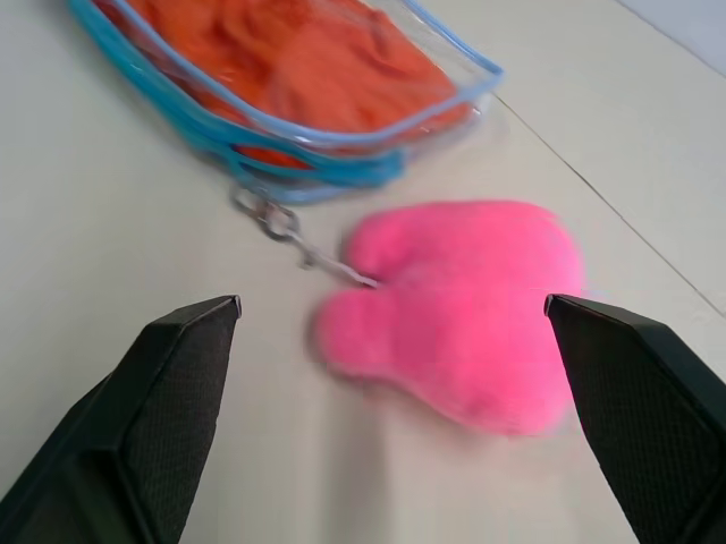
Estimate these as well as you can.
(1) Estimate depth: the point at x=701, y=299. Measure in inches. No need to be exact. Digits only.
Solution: 10
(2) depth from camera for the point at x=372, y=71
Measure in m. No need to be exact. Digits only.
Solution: 0.25
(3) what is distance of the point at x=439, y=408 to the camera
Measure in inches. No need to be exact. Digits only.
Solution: 6
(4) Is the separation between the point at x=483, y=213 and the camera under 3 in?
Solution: Nope.
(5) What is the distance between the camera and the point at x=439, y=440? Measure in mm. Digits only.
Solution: 154
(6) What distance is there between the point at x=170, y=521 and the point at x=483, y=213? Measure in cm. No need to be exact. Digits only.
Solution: 14
